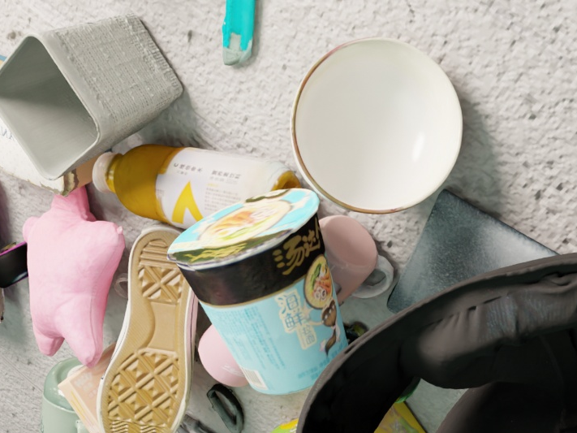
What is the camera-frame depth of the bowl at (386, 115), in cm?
50.7
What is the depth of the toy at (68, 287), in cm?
73.2
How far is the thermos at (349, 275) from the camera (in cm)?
63.8
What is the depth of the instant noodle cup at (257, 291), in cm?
52.8
